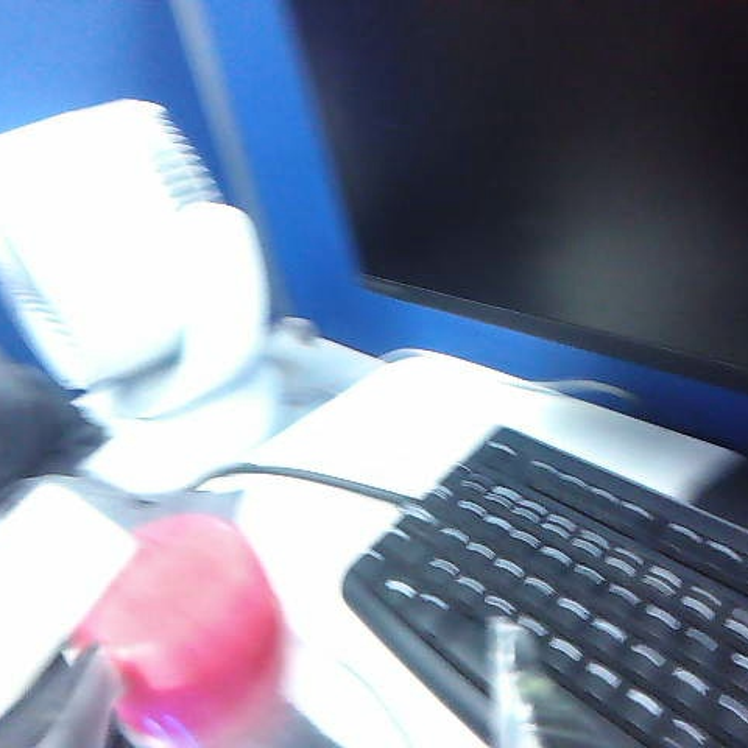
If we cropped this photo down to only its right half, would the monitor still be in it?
yes
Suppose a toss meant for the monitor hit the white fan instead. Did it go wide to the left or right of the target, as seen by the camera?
left
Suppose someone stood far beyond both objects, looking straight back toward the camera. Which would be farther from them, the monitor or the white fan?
the monitor
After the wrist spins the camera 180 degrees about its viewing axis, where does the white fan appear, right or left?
right
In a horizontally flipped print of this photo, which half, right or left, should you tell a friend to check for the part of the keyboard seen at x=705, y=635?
left
